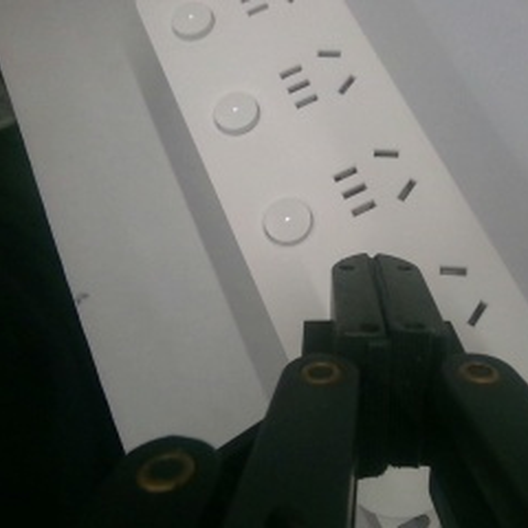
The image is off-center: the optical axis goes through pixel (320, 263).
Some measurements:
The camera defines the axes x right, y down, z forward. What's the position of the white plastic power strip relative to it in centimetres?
[0.5, -2.3, 14.7]
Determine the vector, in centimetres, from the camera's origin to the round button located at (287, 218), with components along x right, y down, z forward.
[-1.0, -1.3, 14.4]
